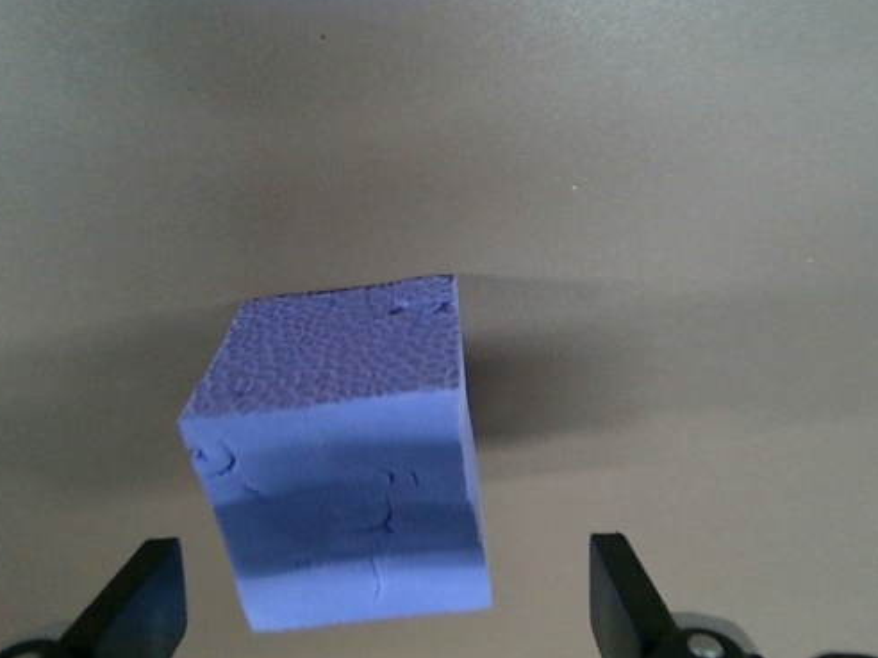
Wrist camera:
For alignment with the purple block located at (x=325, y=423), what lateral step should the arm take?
1.0 centimetres left
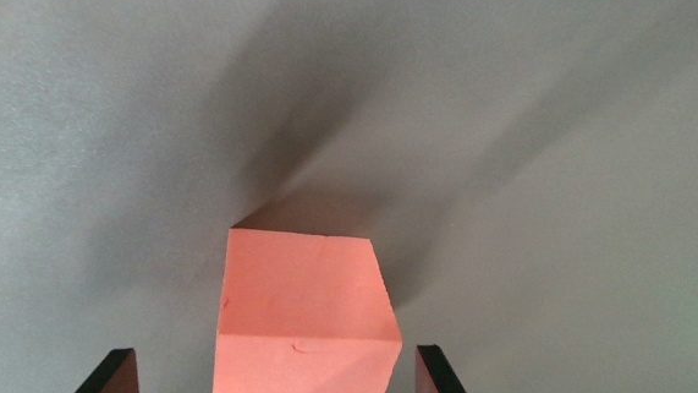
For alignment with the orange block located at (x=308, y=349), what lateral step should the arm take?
1.0 centimetres right
